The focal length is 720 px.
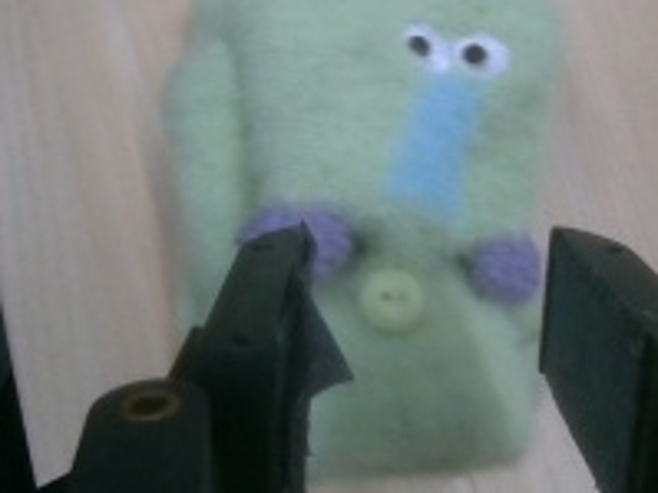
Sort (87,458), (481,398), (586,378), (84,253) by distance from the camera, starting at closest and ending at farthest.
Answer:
1. (87,458)
2. (586,378)
3. (481,398)
4. (84,253)

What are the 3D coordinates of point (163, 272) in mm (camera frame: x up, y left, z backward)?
(-6, 39, -174)

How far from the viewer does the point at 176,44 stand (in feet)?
0.60

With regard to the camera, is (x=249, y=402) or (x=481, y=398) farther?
(x=481, y=398)

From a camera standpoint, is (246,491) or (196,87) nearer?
(246,491)

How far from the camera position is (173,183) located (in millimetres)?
178

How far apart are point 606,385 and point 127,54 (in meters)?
0.15

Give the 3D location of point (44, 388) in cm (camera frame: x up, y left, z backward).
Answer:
(-3.2, 6.5, -16.8)

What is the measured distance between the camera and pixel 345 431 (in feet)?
0.50

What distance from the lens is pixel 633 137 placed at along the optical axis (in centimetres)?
18.3

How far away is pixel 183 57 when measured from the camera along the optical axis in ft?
0.59

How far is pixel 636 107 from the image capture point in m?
0.18

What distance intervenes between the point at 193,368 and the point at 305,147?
0.285 ft

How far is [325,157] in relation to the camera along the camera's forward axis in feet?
0.50

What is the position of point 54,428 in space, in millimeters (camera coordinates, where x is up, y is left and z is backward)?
(-41, 62, -167)

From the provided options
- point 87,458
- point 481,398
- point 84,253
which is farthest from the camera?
point 84,253

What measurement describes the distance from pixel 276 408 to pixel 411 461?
90mm

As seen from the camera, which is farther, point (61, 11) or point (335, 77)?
point (61, 11)

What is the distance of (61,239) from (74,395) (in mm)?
37

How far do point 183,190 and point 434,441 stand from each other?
0.258 ft

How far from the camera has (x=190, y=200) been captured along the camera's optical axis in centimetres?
16.3

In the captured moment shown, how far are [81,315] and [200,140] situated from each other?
5.0 cm

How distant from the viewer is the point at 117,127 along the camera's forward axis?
0.18 metres
